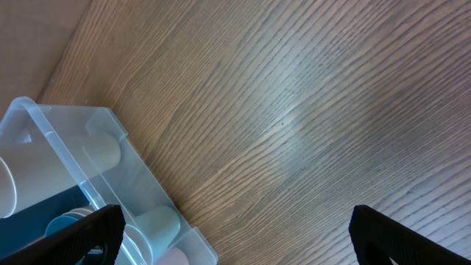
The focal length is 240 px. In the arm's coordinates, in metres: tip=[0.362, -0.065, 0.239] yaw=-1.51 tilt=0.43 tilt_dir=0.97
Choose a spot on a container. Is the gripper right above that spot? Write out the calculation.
Container: pixel (57, 121)
Spot straight below the gripper: (295, 128)
Offset right in the picture ≈ -0.308 m
Offset up in the picture ≈ 0.007 m
Picture right, in the arm's axes = (cos(yaw), sin(yaw)) = (cos(-1.51), sin(-1.51)) = (0.061, -0.998)
Picture up, in the arm's axes = (-sin(yaw), cos(yaw)) = (0.998, 0.061)
Move = offset right × picture right + offset up × picture up = -0.308 × (0.061, -0.998) + 0.007 × (0.998, 0.061) = (-0.012, 0.308) m
Target = tip + move = (0.362, -0.065) + (-0.012, 0.308) = (0.350, 0.243) m
Distance to move = √((-0.012)² + 0.308²) = 0.308 m
Lined up (within 0.02 m)? 0.308 ≥ 0.02, so no
